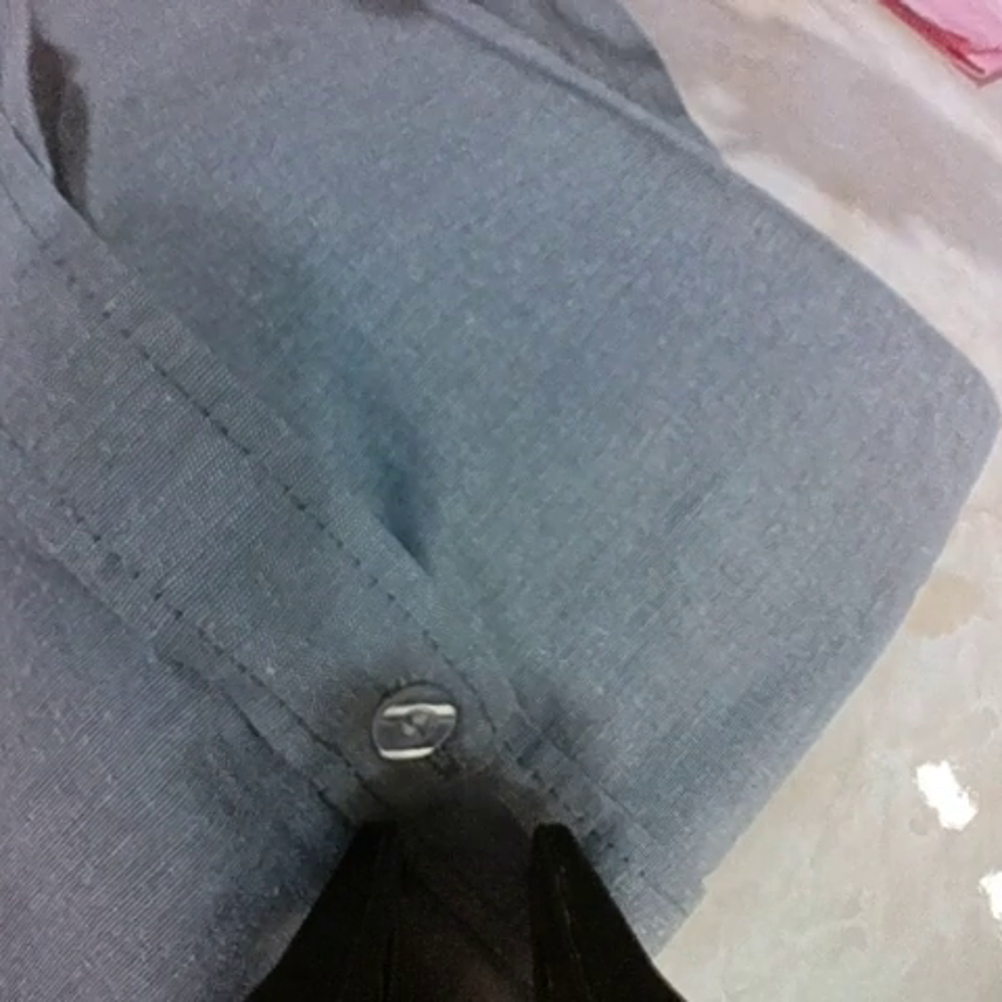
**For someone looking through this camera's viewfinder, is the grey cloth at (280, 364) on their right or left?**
left

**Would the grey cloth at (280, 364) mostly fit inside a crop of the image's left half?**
yes

